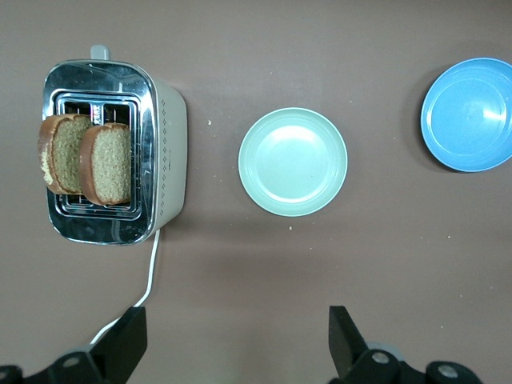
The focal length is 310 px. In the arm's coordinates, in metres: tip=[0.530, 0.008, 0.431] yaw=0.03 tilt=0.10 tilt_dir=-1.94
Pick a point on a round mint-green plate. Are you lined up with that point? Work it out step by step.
Round mint-green plate: at (292, 156)
Going straight down, the gripper lands at: (261, 187)
Error right in the image ≈ 0.058 m
Error up in the image ≈ 0.058 m
Image right, in the arm's axes = (cos(yaw), sin(yaw)) = (cos(0.03), sin(0.03)) = (1.000, 0.030)
Image up, in the arm's axes = (-sin(yaw), cos(yaw)) = (-0.030, 1.000)
Move = error right · image right + error up · image up = 0.058 · (1.000, 0.030) + 0.058 · (-0.030, 1.000) = (0.056, 0.060) m
Goal = tip + move = (0.530, 0.008) + (0.056, 0.060) = (0.586, 0.068) m
Length of the move = √(0.056² + 0.060²) = 0.082 m
Lined up (within 0.02 m)? 0.082 ≥ 0.02, so no
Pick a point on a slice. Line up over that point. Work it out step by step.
Slice: at (106, 164)
Going straight down, the gripper lands at: (261, 187)
Error right in the image ≈ -0.191 m
Error up in the image ≈ 0.065 m
Image right, in the arm's axes = (cos(yaw), sin(yaw)) = (cos(0.03), sin(0.03)) = (1.000, 0.030)
Image up, in the arm's axes = (-sin(yaw), cos(yaw)) = (-0.030, 1.000)
Move = error right · image right + error up · image up = -0.191 · (1.000, 0.030) + 0.065 · (-0.030, 1.000) = (-0.193, 0.059) m
Goal = tip + move = (0.530, 0.008) + (-0.193, 0.059) = (0.337, 0.067) m
Length of the move = √((-0.193)² + 0.059²) = 0.202 m
Lined up to begin with (within 0.02 m)? 0.202 ≥ 0.02, so no
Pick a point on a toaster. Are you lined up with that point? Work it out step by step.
Toaster: at (102, 88)
Going straight down, the gripper lands at: (261, 187)
Error right in the image ≈ -0.198 m
Error up in the image ≈ 0.161 m
Image right, in the arm's axes = (cos(yaw), sin(yaw)) = (cos(0.03), sin(0.03)) = (1.000, 0.030)
Image up, in the arm's axes = (-sin(yaw), cos(yaw)) = (-0.030, 1.000)
Move = error right · image right + error up · image up = -0.198 · (1.000, 0.030) + 0.161 · (-0.030, 1.000) = (-0.203, 0.155) m
Goal = tip + move = (0.530, 0.008) + (-0.203, 0.155) = (0.327, 0.163) m
Length of the move = √((-0.203)² + 0.155²) = 0.255 m
Lined up (within 0.02 m)? 0.255 ≥ 0.02, so no
